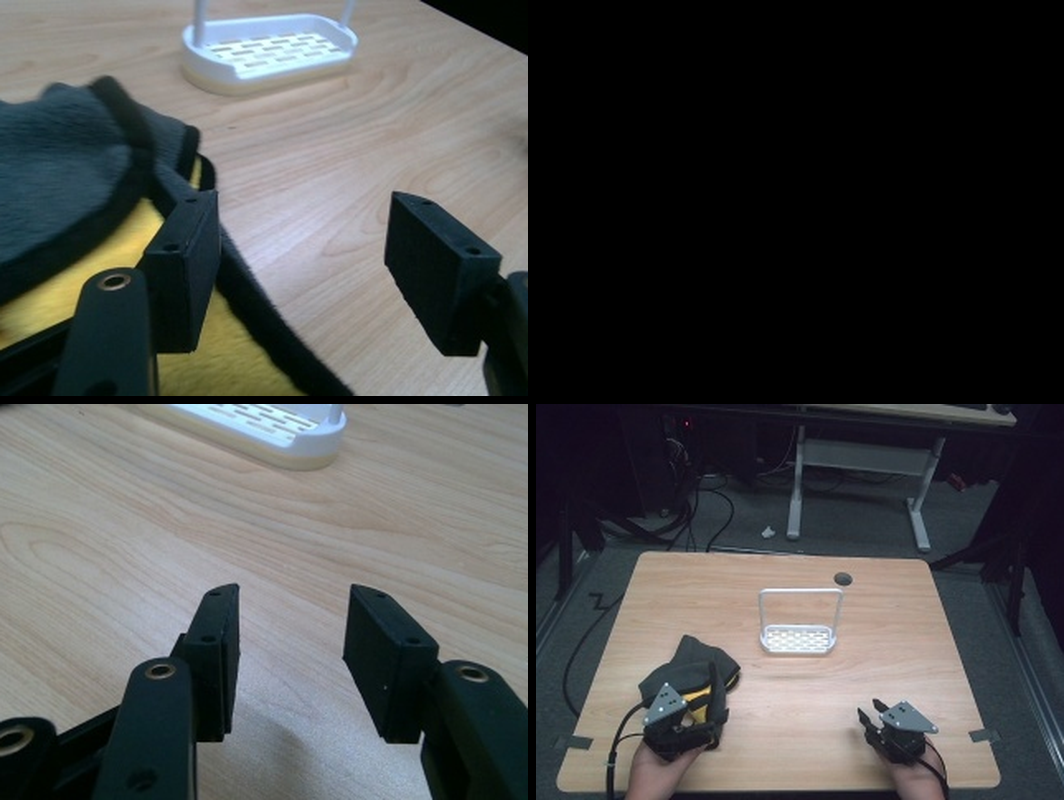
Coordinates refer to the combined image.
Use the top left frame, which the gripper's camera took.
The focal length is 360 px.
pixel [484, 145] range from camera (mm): 291
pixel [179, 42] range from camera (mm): 308
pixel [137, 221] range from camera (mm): 131
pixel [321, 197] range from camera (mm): 213
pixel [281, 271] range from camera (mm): 173
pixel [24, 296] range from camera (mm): 103
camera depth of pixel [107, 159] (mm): 135
